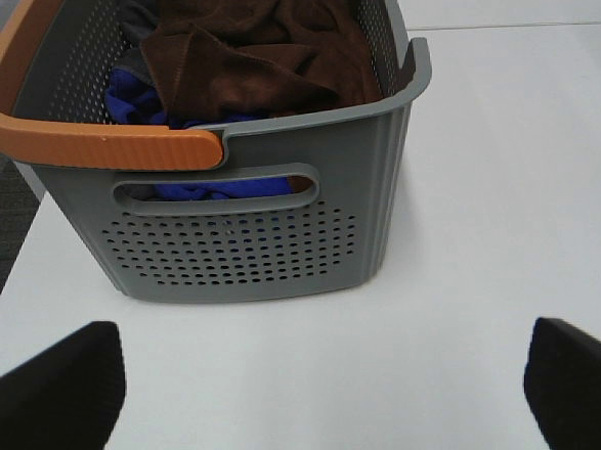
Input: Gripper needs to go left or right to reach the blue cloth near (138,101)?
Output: Left for the blue cloth near (138,101).
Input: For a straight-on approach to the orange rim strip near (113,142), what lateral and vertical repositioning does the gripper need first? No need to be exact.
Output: Move the gripper 107 millimeters to the left and 19 millimeters up.
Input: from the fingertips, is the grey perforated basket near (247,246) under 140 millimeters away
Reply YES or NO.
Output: NO
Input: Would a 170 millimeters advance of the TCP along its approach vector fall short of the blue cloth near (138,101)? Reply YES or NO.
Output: YES
